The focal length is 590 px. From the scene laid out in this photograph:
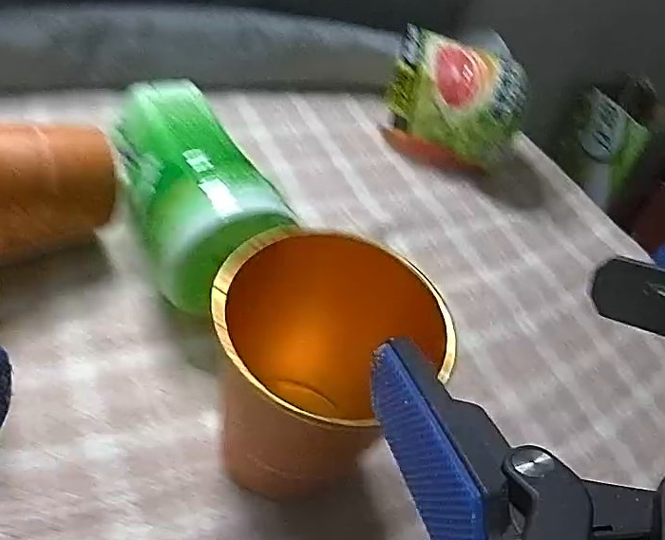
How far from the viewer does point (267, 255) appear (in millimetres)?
186

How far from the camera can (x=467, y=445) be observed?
0.296 ft

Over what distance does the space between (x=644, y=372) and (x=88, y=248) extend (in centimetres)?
33.7

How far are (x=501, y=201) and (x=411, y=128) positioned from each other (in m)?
0.09

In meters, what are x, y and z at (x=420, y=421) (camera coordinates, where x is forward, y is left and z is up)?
(0.100, -0.016, -0.027)

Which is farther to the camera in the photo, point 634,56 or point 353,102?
point 634,56

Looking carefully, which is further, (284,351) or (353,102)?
(353,102)

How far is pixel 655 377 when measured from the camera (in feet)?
1.09

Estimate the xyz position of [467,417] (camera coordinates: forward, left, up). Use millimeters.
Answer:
(98, -24, -26)

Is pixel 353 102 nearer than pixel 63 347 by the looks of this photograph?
No

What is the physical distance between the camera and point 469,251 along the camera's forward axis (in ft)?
1.20

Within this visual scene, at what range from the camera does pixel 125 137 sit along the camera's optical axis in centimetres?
27.5

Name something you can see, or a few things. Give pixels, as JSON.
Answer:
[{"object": "upright cup", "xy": [298, 397]}]

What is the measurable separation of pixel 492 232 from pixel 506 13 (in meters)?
0.32

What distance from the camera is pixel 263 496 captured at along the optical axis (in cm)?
21.2

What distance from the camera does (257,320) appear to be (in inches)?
7.93

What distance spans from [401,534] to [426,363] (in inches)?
5.37

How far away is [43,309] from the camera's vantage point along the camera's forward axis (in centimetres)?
23.6
